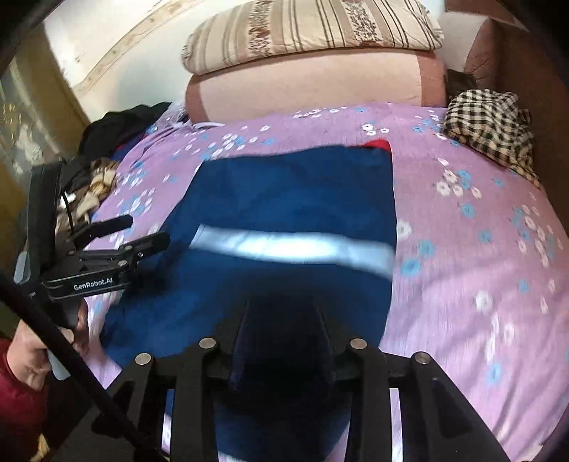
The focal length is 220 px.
Let me know whether the spot at [187, 205] is farther from the camera than 20 cm.

Yep

Depth check: which is nearer the camera, the spot at [292, 113] or the spot at [209, 296]?

The spot at [209, 296]

which is deeper the spot at [317, 123] or the spot at [194, 90]

The spot at [194, 90]

How far from the camera would you say the spot at [216, 85] is?

48.4 cm

How far apart, point to point, are the spot at [292, 113] and the spot at [317, 123]?

10.5 cm

Using depth, how far is the spot at [194, 90] from the spot at [209, 296]?

65.2 cm

